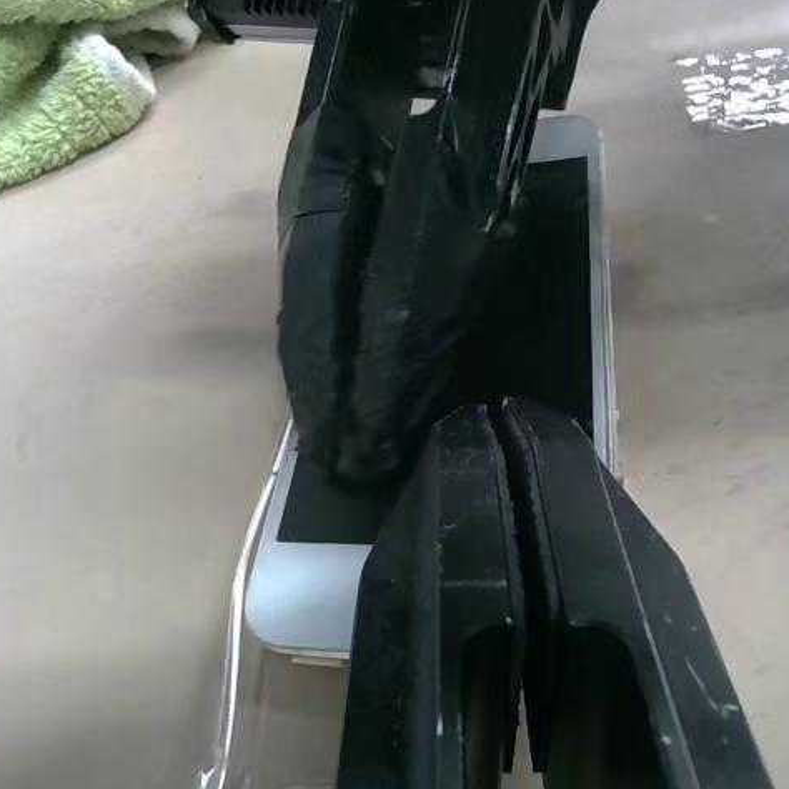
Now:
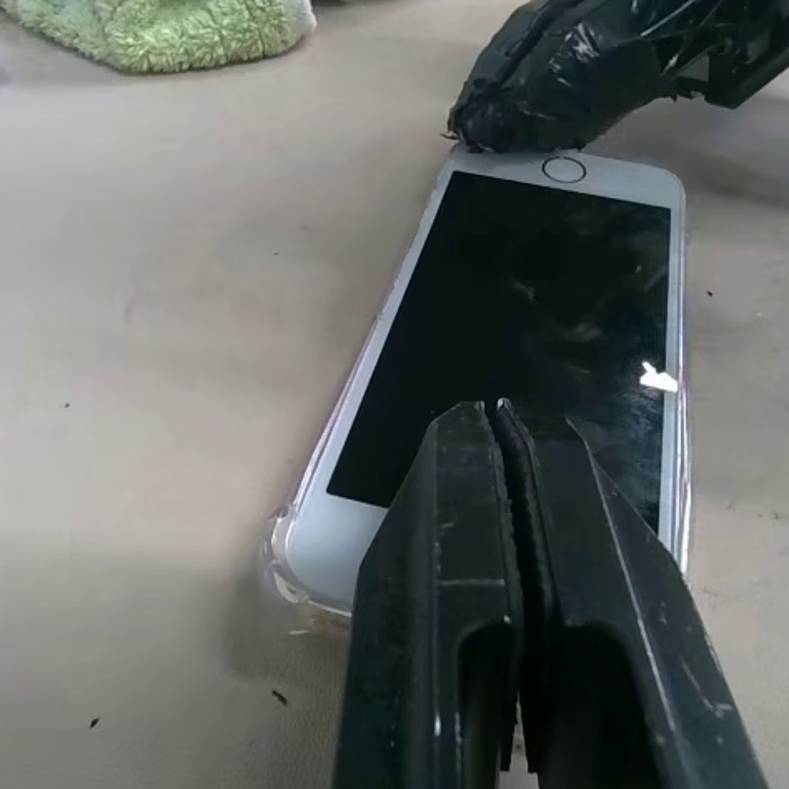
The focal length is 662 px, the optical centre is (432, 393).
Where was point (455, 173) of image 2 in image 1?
hidden
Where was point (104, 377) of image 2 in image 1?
[10, 517]
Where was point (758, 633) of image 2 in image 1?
hidden
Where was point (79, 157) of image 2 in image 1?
out of view
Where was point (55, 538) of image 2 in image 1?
out of view
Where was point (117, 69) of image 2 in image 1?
out of view
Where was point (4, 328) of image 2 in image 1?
out of view
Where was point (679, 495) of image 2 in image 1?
hidden
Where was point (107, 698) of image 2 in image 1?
out of view
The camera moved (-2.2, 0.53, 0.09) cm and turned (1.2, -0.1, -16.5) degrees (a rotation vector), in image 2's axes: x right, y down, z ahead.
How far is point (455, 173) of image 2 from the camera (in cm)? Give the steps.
Same point in image 1: hidden, so can't triangulate
Depth ≈ 15.8 cm
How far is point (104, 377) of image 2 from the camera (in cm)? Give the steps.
Same point in image 1: (10, 517)
Lens distortion: too large to triangulate
Depth ≈ 12.0 cm
